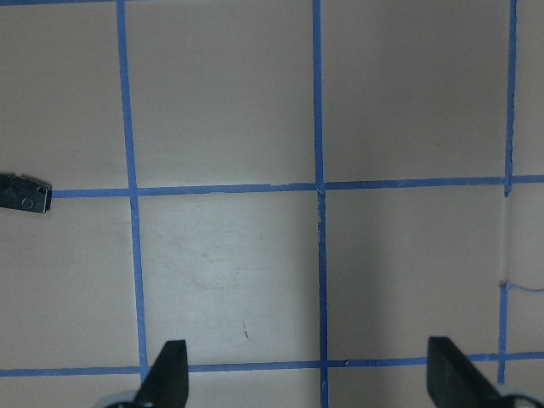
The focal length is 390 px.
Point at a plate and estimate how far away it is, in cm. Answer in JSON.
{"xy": [21, 194], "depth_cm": 49.4}
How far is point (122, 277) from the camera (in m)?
0.52
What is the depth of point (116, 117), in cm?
49.7
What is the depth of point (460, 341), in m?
0.53
